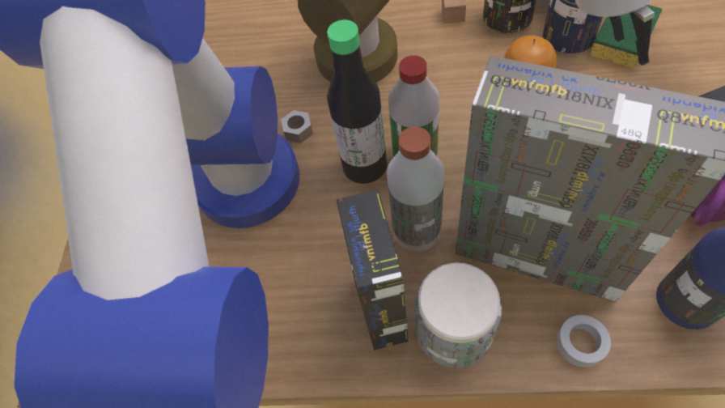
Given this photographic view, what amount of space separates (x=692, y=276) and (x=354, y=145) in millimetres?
375

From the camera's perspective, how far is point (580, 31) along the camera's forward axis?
756 mm

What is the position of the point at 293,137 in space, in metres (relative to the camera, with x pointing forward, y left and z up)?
(0.754, 0.095, 0.092)

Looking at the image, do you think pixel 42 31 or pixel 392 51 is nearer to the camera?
pixel 42 31

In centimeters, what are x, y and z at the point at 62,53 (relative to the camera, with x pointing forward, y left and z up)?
(34.9, 19.1, 9.6)

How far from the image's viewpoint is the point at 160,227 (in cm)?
33.7

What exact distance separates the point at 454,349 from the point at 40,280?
1.515 m

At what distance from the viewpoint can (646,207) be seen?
1.473ft

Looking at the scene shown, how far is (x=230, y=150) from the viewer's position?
1.910 feet

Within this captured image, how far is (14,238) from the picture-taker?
170.5cm

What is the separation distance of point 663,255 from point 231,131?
503 mm

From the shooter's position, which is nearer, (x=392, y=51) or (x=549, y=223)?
(x=549, y=223)

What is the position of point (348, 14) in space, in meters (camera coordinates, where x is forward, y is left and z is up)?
(0.685, 0.018, 0.236)

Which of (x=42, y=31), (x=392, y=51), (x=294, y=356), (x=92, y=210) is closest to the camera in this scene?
(x=92, y=210)

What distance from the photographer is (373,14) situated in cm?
72.3

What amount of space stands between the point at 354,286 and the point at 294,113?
0.266 m

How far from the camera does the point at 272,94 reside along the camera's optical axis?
2.106 ft

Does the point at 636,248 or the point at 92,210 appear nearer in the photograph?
the point at 92,210

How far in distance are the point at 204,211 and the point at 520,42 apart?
472 millimetres

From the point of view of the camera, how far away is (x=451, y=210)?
686 millimetres

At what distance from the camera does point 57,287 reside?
0.334 metres

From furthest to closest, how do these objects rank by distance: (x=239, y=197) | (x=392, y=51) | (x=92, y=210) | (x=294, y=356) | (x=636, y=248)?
(x=392, y=51) → (x=239, y=197) → (x=294, y=356) → (x=636, y=248) → (x=92, y=210)

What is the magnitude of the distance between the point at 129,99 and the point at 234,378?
7.33 inches
